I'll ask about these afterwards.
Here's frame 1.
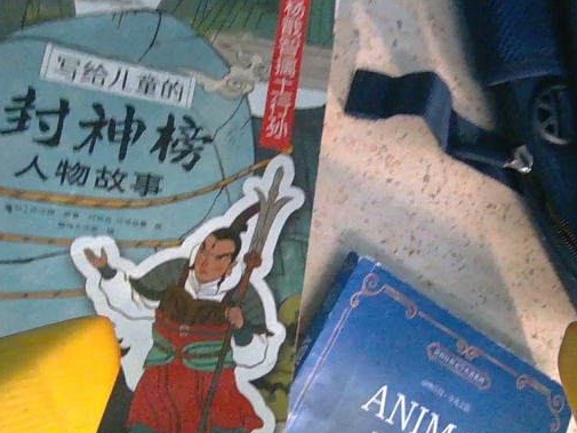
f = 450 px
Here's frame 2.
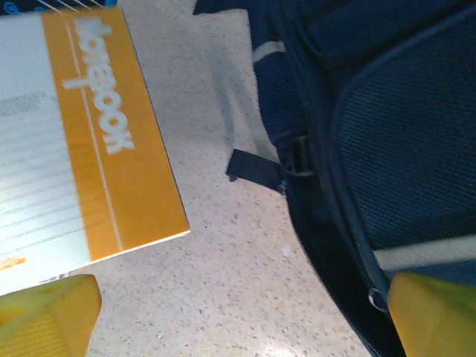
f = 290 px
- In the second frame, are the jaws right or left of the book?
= right
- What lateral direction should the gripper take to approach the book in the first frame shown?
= right
